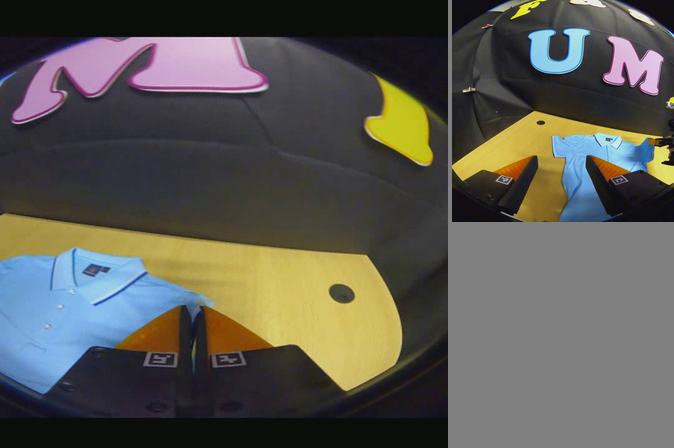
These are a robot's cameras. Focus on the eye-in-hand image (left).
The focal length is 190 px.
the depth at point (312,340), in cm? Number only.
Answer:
18.7
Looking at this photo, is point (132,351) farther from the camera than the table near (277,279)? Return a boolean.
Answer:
false
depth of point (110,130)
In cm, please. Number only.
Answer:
19.5
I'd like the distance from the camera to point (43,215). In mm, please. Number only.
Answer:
347
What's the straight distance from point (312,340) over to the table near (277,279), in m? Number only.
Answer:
0.145
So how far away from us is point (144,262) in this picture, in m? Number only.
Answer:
0.300
